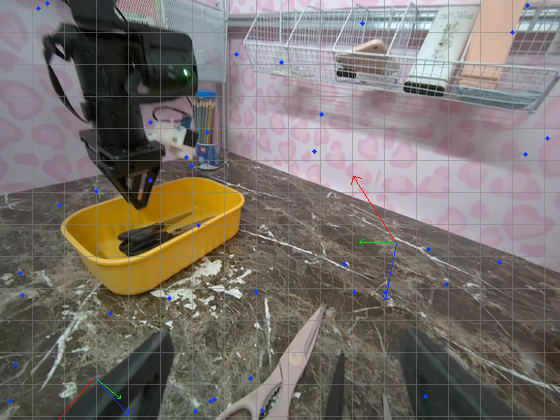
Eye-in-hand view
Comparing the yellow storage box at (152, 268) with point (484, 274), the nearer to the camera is the yellow storage box at (152, 268).
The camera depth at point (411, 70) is fifteen inches.
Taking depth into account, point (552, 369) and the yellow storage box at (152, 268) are twenty inches apart.
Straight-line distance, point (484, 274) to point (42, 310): twenty-six inches.
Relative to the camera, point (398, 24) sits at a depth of nineteen inches.
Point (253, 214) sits twenty inches from the camera.
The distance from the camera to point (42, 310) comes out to eleven inches.
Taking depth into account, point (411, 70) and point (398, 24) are six inches apart.
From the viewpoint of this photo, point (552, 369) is eleven inches away.
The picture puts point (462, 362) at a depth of eleven inches.
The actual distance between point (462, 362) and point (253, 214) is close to sixteen inches.
